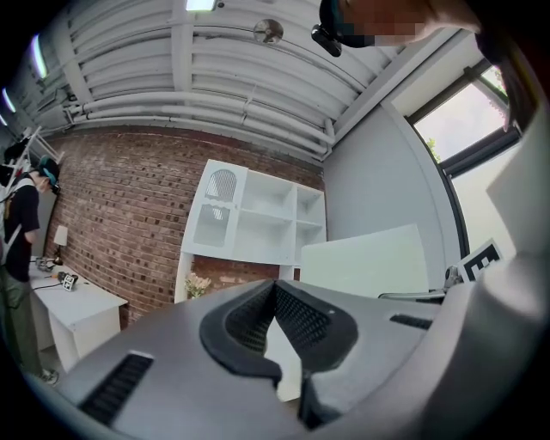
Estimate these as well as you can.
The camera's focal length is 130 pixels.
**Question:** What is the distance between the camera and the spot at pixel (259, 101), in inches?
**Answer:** 48.7 inches

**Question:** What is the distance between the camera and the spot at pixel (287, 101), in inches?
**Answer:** 49.2 inches

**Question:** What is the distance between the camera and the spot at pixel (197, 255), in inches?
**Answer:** 36.1 inches

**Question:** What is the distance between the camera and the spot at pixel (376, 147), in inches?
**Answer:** 40.3 inches

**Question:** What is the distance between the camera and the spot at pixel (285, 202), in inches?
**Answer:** 45.8 inches

